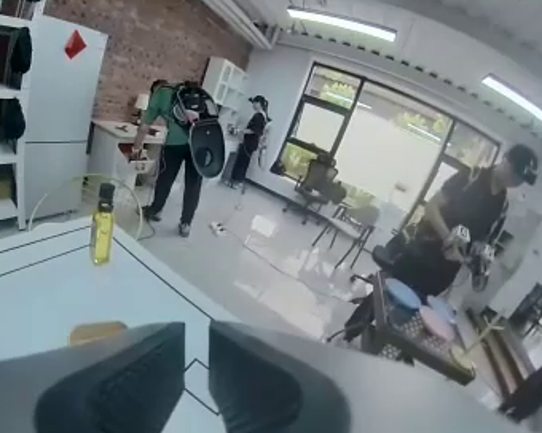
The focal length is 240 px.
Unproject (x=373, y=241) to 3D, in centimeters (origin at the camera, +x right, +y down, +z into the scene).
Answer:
(164.3, 39.2, 391.4)

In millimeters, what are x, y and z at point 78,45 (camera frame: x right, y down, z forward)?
(-1160, -1138, 999)

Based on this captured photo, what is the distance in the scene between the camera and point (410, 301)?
4.309ft

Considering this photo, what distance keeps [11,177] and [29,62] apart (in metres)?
0.916

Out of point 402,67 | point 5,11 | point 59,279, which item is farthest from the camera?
point 402,67

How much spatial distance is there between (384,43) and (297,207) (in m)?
2.856

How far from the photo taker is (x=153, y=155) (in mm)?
2292

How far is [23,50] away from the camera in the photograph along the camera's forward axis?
635 millimetres

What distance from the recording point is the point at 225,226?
2.698 meters

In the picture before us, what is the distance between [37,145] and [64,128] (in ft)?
0.773

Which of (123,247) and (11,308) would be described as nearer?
(11,308)

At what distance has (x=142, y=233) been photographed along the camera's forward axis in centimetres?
191.7

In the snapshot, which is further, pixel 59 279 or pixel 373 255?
pixel 373 255

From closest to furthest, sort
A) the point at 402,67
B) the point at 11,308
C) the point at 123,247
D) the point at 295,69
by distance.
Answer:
the point at 11,308, the point at 123,247, the point at 402,67, the point at 295,69

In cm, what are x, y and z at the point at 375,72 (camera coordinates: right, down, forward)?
(181.3, -226.6, 361.9)

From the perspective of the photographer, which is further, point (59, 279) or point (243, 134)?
point (243, 134)

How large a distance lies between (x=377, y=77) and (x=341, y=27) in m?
1.054

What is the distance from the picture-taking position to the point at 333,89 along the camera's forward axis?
4.021m

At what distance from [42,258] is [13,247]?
0.086 m

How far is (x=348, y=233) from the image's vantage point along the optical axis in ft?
9.883

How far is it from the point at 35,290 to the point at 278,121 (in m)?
4.376

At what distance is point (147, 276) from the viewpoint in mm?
530

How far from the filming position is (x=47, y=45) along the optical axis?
81.4cm
